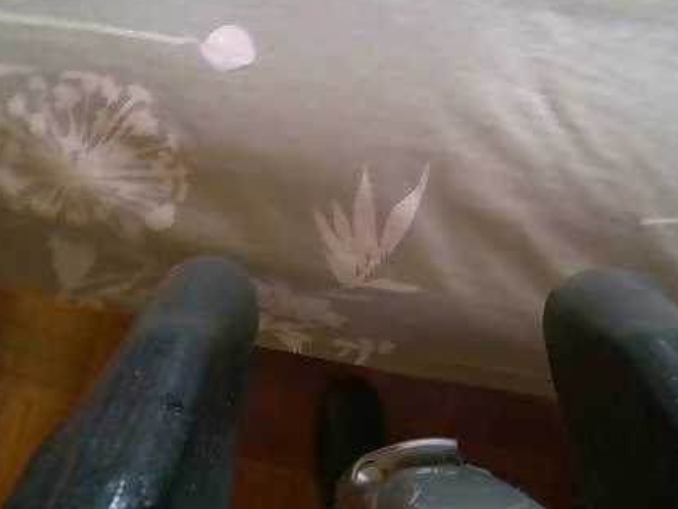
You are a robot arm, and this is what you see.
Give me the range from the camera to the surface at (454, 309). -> 30.5 centimetres
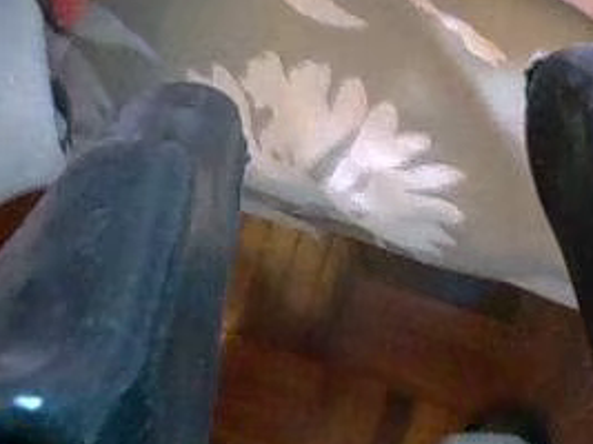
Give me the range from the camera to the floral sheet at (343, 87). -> 28.4 centimetres
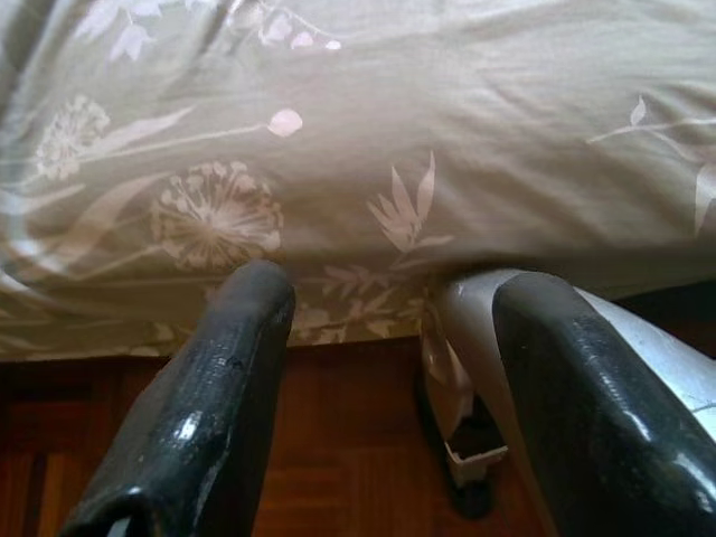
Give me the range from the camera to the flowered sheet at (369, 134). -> 29.2 centimetres
